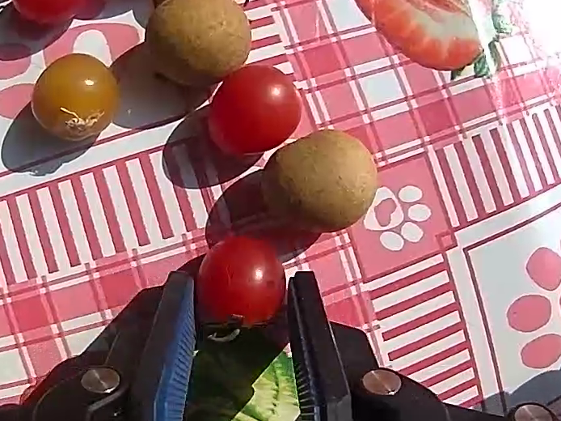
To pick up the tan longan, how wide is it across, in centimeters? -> 2.8 cm
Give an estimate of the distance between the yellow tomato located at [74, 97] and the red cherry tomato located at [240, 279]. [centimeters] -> 6.0 cm
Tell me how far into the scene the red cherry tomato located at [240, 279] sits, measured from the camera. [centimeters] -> 11.5 cm
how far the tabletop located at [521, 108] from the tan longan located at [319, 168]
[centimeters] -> 8.2 cm
